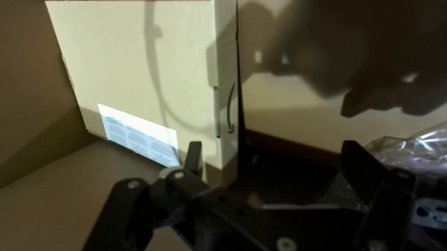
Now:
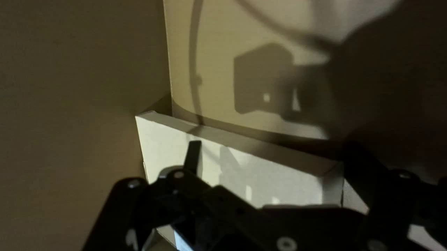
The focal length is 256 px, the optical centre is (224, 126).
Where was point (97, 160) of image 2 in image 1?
[4, 45]
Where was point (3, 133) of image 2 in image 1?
out of view
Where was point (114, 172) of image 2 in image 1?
[28, 63]
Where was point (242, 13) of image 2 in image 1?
out of view
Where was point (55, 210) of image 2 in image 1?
out of view
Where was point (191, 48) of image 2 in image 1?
out of view
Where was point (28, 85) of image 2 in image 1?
out of view
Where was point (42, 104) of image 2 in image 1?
out of view
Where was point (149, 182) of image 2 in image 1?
[71, 78]
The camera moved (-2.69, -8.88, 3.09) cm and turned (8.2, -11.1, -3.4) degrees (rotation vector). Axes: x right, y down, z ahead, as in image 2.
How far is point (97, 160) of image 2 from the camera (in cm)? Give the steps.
Same point in image 1: (4, 45)
Lens distortion: small
Without the rotation = (4, 45) rotated by (-8.2, 11.1, 3.4) degrees = (87, 82)
Shift in y = 82 - 160 = -78 px
Pixels from centre = 82 - 126 = -44 px
Depth = (focal length · move down - pixels from centre · move ahead) / shift = (256 · (-8.88) - (-44) · 3.09) / (-78) = (-2273.28 - (-135.96)) / (-78) = -2137.32 / (-78) = 27.4 cm
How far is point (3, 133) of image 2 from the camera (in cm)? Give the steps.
Same point in image 1: out of view, so can't triangulate
Estimated depth ≈ 20.6 cm
